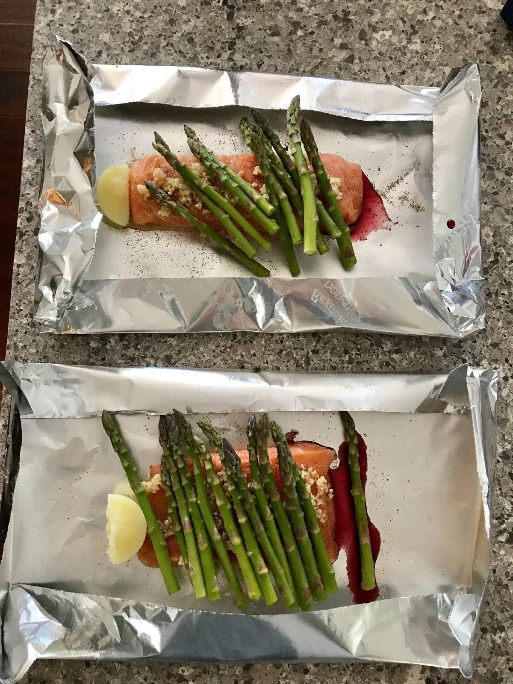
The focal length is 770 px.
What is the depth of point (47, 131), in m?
0.610
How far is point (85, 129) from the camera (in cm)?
61.1
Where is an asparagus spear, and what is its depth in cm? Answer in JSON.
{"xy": [282, 517], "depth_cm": 57.7}
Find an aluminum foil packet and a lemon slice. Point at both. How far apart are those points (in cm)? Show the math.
Aluminum foil packet: at (206, 278), depth ≈ 61.4 cm
Lemon slice: at (124, 528), depth ≈ 58.1 cm
Gap across the image ≈ 20.0 cm
Depth gap = 61.4 − 58.1 = 3.3 cm
Total distance = √(gap across the image² + depth gap²) = √(20.0² + 3.3²) = 20.3 cm
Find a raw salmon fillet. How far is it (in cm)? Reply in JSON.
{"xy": [246, 170], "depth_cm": 61.7}
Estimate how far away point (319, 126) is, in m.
0.637
